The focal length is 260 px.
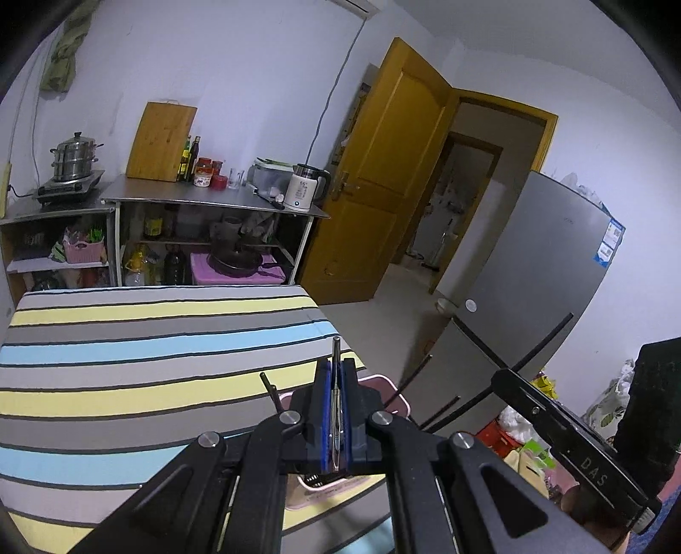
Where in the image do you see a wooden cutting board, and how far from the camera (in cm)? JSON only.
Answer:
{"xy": [161, 141], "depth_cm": 97.1}

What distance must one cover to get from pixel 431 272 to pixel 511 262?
9.809 feet

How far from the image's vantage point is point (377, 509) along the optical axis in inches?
10.79

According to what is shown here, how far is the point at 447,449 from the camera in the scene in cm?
6.6

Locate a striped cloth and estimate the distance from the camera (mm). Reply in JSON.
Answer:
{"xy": [161, 362], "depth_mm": 349}

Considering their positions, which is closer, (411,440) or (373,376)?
(411,440)

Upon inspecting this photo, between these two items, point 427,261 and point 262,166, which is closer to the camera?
point 262,166

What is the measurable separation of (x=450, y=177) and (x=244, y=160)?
3.01 m

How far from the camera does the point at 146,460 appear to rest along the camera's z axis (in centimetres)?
21.4

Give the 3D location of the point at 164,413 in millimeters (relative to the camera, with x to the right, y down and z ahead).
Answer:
(-243, 164, 284)

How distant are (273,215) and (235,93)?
2.716 ft

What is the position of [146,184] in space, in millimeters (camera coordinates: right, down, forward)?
(-951, -559, 959)

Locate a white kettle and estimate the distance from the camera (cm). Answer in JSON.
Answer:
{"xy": [303, 187], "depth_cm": 123.4}

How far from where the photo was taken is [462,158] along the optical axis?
9.482 feet

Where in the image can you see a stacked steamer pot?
[75, 155]

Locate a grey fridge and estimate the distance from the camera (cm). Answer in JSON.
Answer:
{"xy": [541, 272], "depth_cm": 79.7}

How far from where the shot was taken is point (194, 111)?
0.98 m

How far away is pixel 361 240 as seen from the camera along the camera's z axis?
6.042 ft

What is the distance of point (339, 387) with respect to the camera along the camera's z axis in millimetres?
110

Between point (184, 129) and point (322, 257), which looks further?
point (322, 257)

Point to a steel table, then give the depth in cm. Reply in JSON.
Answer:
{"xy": [204, 197], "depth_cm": 104.7}

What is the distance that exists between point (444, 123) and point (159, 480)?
7.104 feet

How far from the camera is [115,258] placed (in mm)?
869
